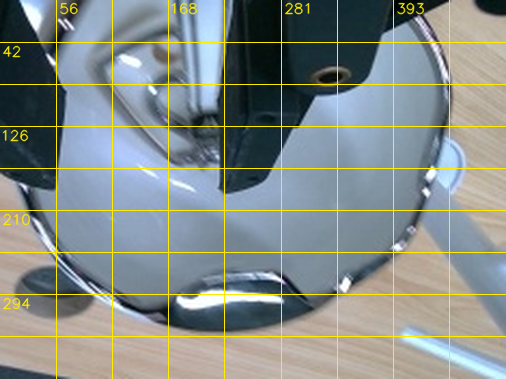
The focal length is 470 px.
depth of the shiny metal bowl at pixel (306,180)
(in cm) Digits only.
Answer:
20.5
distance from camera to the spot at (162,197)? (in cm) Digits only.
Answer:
19.0
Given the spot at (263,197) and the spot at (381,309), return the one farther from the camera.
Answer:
spot at (381,309)
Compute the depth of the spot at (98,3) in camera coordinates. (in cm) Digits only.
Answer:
12.1
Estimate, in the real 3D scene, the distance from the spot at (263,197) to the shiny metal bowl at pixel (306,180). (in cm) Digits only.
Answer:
2.0
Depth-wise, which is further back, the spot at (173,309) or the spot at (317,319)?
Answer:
spot at (317,319)
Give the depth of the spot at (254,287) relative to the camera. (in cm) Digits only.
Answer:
13.8
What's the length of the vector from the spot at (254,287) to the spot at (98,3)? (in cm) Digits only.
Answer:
9.1
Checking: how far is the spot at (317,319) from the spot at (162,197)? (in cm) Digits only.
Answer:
20.7
